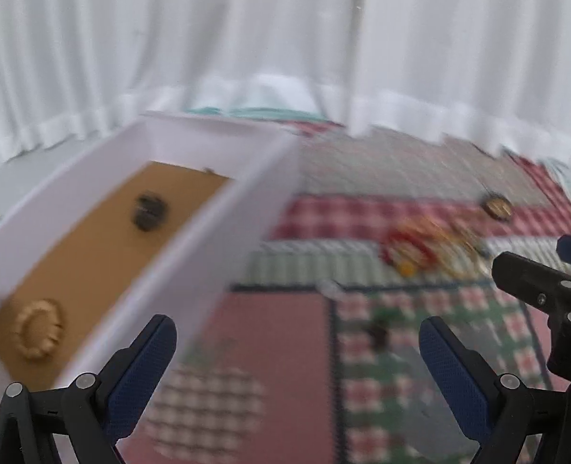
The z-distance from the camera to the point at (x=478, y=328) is 0.260 meters.
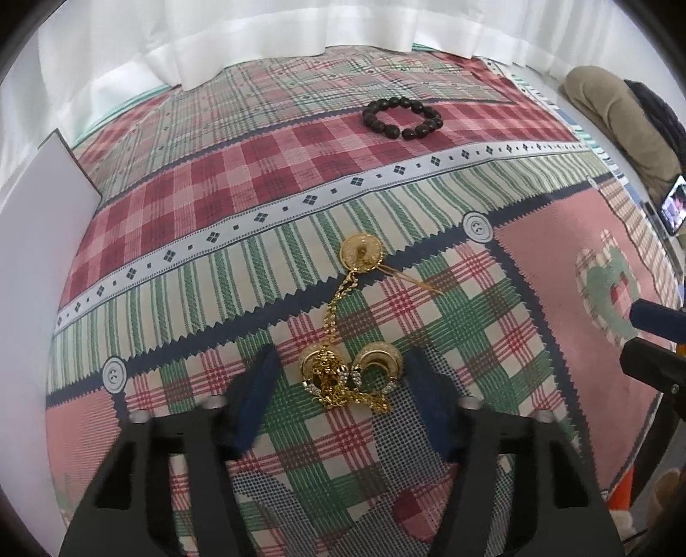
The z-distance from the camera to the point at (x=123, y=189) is 0.175 meters.
